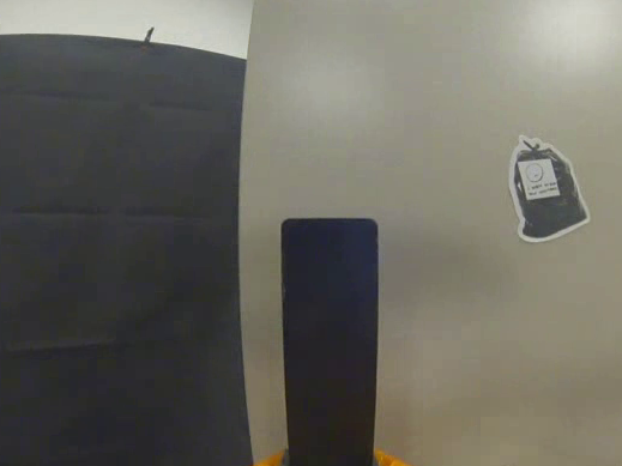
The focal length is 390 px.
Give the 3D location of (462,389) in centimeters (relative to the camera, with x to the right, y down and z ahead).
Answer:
(5.9, 6.9, 13.3)

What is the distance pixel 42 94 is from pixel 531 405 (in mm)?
1297

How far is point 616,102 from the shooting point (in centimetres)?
13.2

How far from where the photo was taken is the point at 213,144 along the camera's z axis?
1230mm

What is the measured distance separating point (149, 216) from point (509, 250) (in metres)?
1.069

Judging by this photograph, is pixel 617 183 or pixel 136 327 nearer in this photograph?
pixel 617 183

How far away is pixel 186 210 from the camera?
1.137 m

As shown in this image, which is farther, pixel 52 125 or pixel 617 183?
pixel 52 125

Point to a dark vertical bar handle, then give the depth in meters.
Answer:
[331,356], 0.109 meters

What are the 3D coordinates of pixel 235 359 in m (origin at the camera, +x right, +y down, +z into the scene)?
(-0.236, 0.435, 1.121)

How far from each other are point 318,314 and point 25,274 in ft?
3.312

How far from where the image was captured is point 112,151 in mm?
1019

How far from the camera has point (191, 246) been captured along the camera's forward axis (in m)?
1.125

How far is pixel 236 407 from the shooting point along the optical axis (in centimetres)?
108.6

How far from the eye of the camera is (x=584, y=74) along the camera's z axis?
0.455ft

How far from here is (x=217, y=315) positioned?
112.6 cm

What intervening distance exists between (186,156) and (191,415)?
0.896 m

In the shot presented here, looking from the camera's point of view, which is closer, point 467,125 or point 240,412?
point 467,125

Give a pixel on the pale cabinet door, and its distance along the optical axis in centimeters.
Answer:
[520,83], 14.8 centimeters
